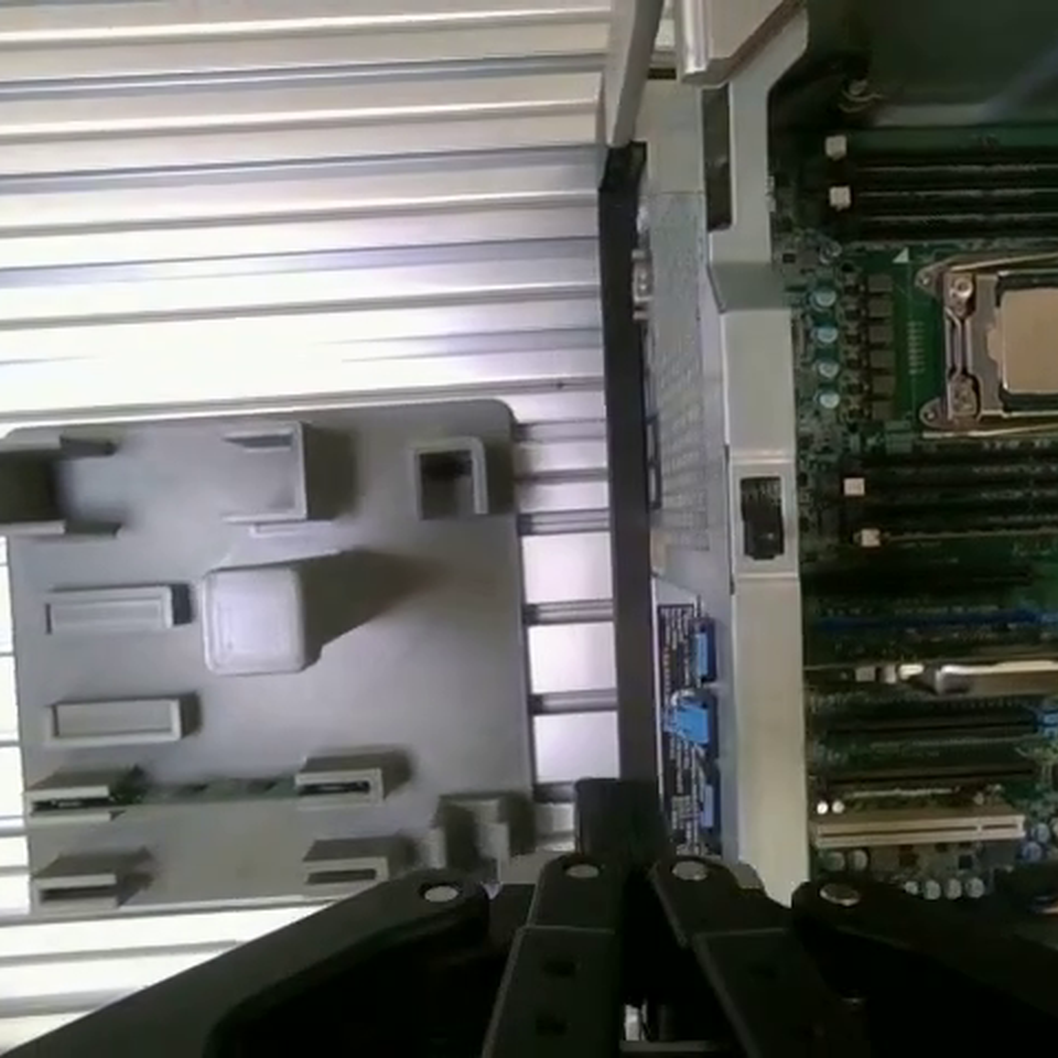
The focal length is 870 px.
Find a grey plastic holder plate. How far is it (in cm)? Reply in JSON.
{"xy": [173, 770], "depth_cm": 36.9}
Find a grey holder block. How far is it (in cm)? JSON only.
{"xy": [20, 472], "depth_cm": 34.8}
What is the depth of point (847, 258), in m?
0.358
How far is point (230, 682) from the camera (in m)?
0.368
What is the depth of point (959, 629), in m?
0.341
